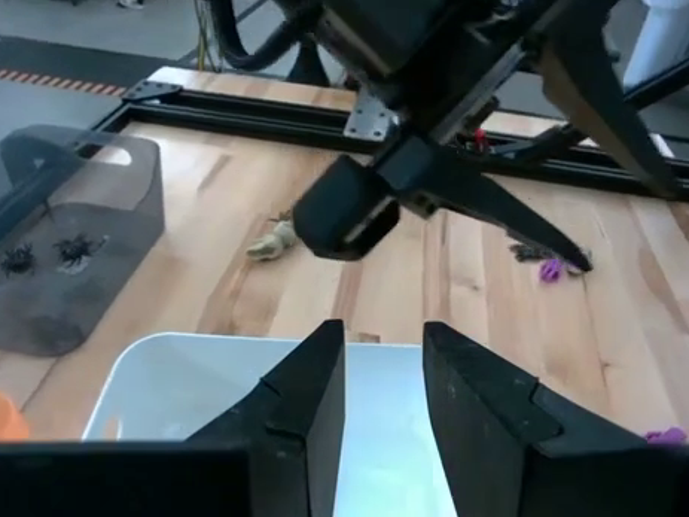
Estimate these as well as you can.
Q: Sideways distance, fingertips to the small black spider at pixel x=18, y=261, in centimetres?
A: The sideways correction needed to align the end effector with the small black spider at pixel x=18, y=261 is 29.5 centimetres left.
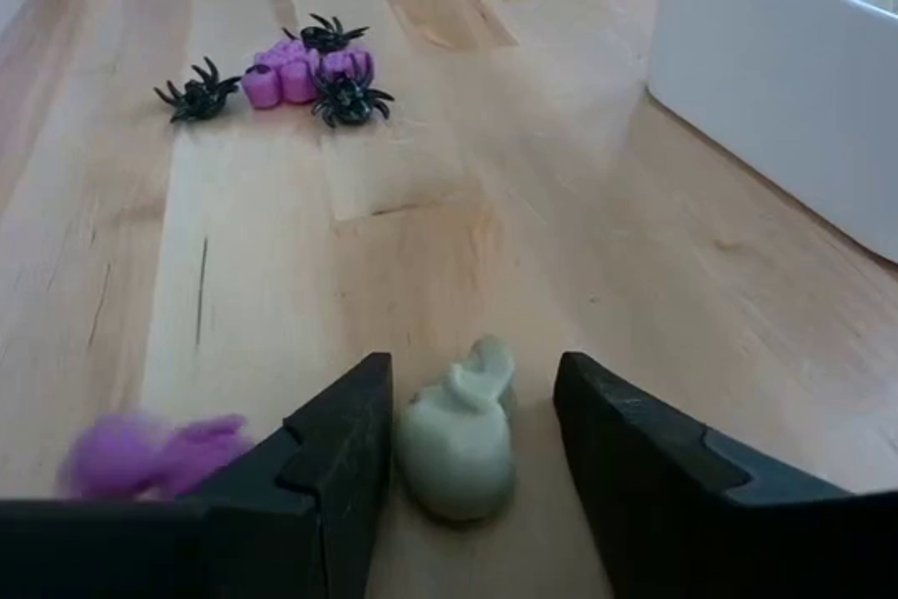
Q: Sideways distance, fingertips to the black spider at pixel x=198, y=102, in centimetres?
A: The sideways correction needed to align the end effector with the black spider at pixel x=198, y=102 is 9.2 centimetres left.
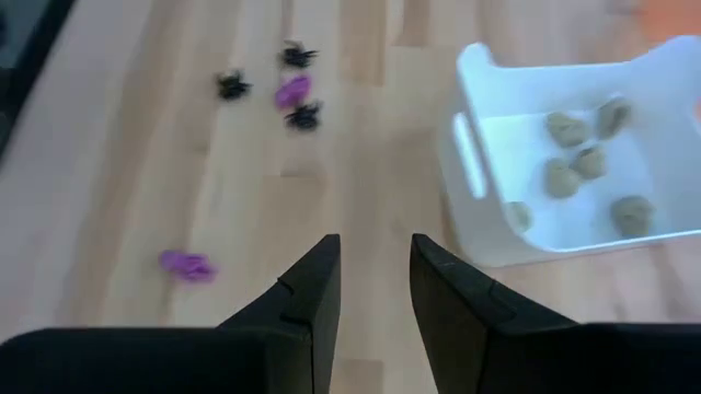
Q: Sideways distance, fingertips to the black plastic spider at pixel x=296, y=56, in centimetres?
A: The sideways correction needed to align the end effector with the black plastic spider at pixel x=296, y=56 is 5.6 centimetres left.
